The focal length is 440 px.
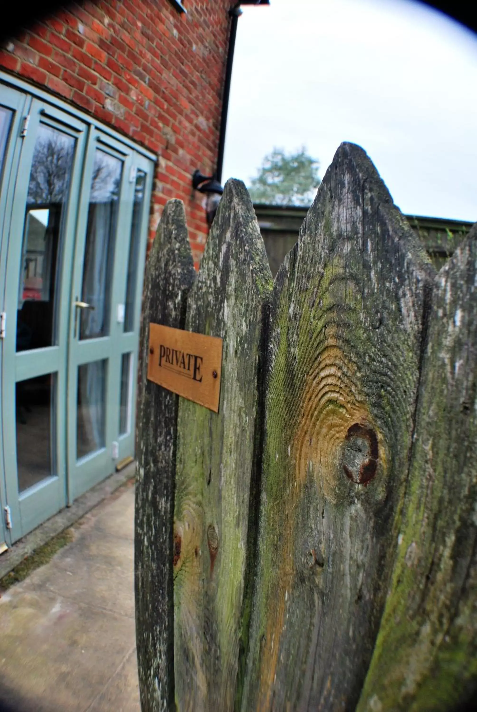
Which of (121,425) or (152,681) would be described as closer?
(152,681)

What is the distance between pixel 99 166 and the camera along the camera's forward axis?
3.09 metres

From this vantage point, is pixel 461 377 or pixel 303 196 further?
pixel 303 196

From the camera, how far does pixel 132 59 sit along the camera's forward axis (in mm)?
3057

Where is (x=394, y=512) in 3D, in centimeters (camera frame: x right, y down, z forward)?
(22, 22, 62)

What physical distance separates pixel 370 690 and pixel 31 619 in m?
1.93

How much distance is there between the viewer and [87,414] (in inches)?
130

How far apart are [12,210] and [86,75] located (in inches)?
40.9

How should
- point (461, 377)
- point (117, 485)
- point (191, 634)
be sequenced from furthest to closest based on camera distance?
point (117, 485), point (191, 634), point (461, 377)

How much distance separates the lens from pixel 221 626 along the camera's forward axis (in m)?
0.96

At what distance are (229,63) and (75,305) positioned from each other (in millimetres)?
2862

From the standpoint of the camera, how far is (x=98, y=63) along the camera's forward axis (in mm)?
2768

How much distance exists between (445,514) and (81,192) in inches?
118

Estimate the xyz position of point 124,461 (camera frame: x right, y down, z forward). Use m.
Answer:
(-0.97, 0.90, 3.74)

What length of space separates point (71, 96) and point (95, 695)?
3014mm

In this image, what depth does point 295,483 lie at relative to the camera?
786 mm

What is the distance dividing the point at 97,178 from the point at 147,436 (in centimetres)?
253

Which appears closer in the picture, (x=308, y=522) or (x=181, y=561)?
(x=308, y=522)

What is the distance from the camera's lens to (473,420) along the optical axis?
51 cm

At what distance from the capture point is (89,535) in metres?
2.75

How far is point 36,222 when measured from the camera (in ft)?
8.46

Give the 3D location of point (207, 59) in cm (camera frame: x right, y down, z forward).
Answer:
(-27, -264, 389)

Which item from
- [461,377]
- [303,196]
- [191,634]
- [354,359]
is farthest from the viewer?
[303,196]
